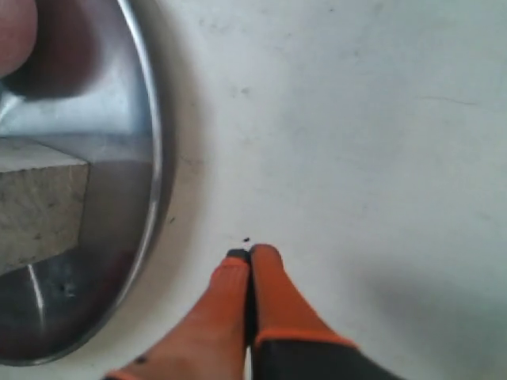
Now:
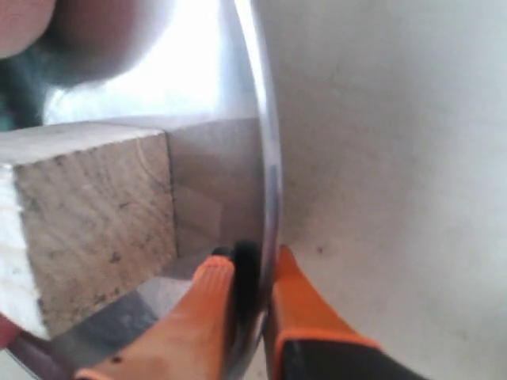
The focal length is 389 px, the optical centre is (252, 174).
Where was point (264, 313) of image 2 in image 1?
moved
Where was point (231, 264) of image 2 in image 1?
on the gripper
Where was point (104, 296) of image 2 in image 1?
moved
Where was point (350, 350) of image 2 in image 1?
on the gripper
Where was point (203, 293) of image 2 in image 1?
on the gripper
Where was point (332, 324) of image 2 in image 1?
on the gripper
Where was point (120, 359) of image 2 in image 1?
on the gripper
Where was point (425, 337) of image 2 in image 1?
out of view
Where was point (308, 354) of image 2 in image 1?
on the gripper
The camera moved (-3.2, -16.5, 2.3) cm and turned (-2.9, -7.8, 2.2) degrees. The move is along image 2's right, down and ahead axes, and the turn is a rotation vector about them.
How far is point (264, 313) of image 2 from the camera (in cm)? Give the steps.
In image 1: it moved, so can't triangulate
Estimated depth ≈ 10.0 cm
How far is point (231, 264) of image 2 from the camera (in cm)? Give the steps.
In image 1: it moves with the camera, so can't triangulate
Estimated depth ≈ 10.4 cm
